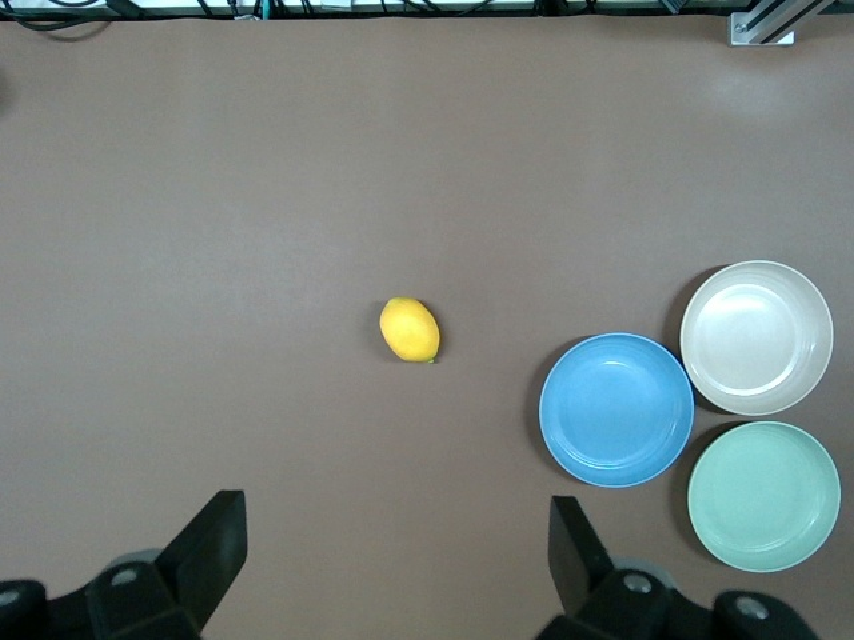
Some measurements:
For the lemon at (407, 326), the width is 6.9 centimetres.
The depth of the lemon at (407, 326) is 60.7 centimetres.
